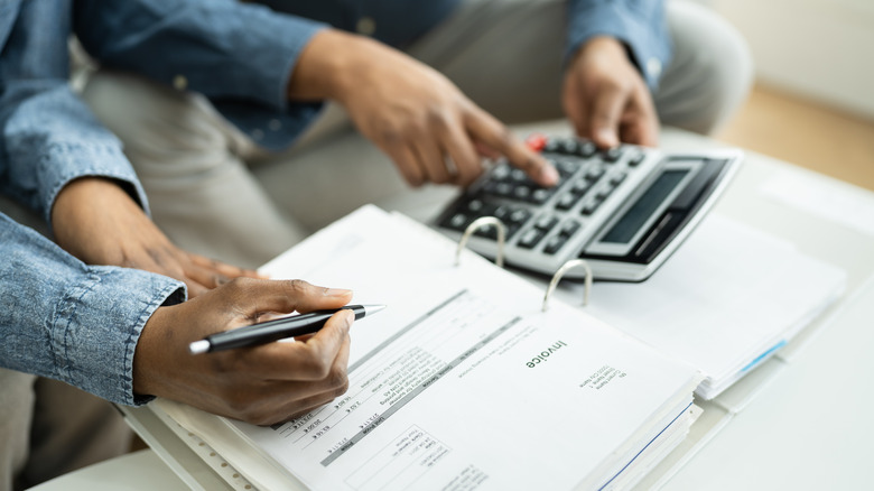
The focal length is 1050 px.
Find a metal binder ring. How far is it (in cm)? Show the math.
Location: (563, 272)
Edge pixels: (544, 296), (588, 267)
Apparent size = sqrt((588 - 544)**2 + (296 - 267)**2) = 53 px
Actual size ~ 3.2 cm
Depth = focal length * actual size / apparent size = 1050 * 3.2 / 53 = 63.4 cm
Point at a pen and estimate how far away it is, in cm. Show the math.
Location: (276, 330)
Edge pixels: (188, 350), (383, 305)
Apparent size = sqrt((383 - 188)**2 + (350 - 305)**2) = 200 px
Actual size ~ 10.1 cm
Depth = focal length * actual size / apparent size = 1050 * 10.1 / 200 = 53.0 cm
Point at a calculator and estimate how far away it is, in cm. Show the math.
Location: (593, 207)
Edge pixels: (434, 225), (725, 187)
Apparent size = sqrt((725 - 434)**2 + (225 - 187)**2) = 293 px
Actual size ~ 20.1 cm
Depth = focal length * actual size / apparent size = 1050 * 20.1 / 293 = 72.0 cm
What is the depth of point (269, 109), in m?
0.881
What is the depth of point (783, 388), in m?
0.632
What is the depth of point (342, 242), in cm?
67.5
